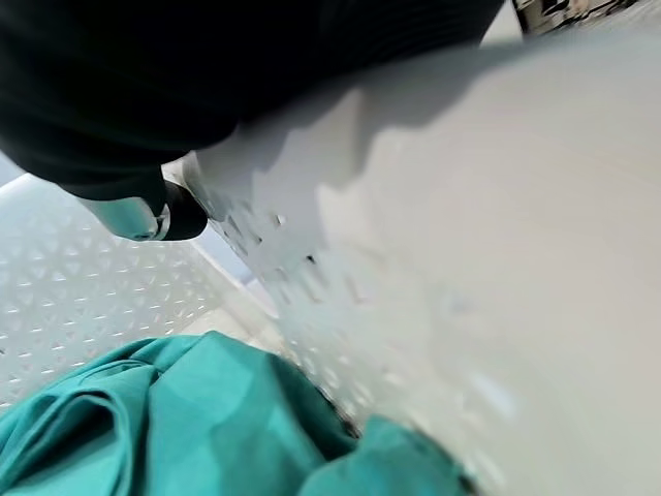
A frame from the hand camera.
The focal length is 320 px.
the spot at (32, 351) depth from viewpoint (m):
0.186
camera proximity the spot at (324, 102) vs the spot at (278, 228):
spot at (324, 102)
distance camera to the spot at (448, 412) (m):
0.066
range to the spot at (290, 101) (m):
0.049
nearest to cam (the spot at (378, 308)|the spot at (18, 229)):
spot at (378, 308)
dist the spot at (324, 102) to the spot at (278, 228) (m):
0.032
